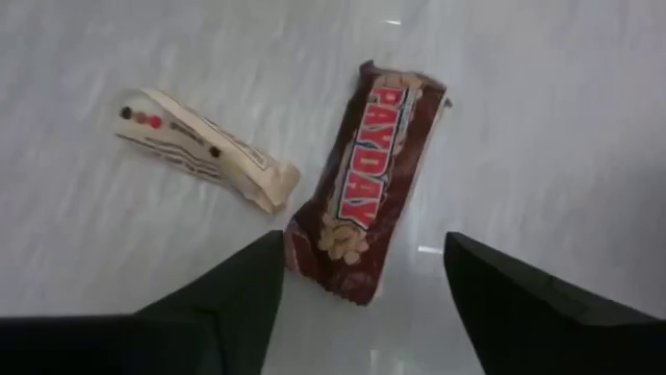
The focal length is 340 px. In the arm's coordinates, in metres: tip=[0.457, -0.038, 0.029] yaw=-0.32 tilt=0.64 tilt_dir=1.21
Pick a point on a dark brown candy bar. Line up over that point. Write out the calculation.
Dark brown candy bar: pixel (366, 223)
Going straight down, the gripper lands at: (365, 249)
Error right in the picture: about 0.000 m
Error up in the picture: about 0.009 m
Picture right, in the arm's axes = (cos(yaw), sin(yaw)) = (cos(-0.32), sin(-0.32)) = (0.949, -0.315)
Picture up, in the arm's axes = (-sin(yaw), cos(yaw)) = (0.315, 0.949)
Move = error right * picture right + error up * picture up = 0.000 * (0.949, -0.315) + 0.009 * (0.315, 0.949) = (0.003, 0.009) m
Goal = tip + move = (0.457, -0.038) + (0.003, 0.009) = (0.460, -0.029) m
Distance to move = sqrt(0.003^2 + 0.009^2) = 0.009 m
Lined up before the move (within 0.02 m)? 0.009 < 0.02, so yes
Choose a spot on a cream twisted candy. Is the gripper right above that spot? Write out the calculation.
Cream twisted candy: pixel (209, 156)
Going straight down, the gripper lands at: (365, 249)
Error right in the picture: about -0.057 m
Error up in the picture: about 0.034 m
Picture right, in the arm's axes = (cos(yaw), sin(yaw)) = (cos(-0.32), sin(-0.32)) = (0.949, -0.315)
Picture up, in the arm's axes = (-sin(yaw), cos(yaw)) = (0.315, 0.949)
Move = error right * picture right + error up * picture up = -0.057 * (0.949, -0.315) + 0.034 * (0.315, 0.949) = (-0.043, 0.050) m
Goal = tip + move = (0.457, -0.038) + (-0.043, 0.050) = (0.414, 0.012) m
Distance to move = sqrt((-0.043)^2 + 0.050^2) = 0.066 m
Lined up (within 0.02 m)? 0.066 >= 0.02, so no
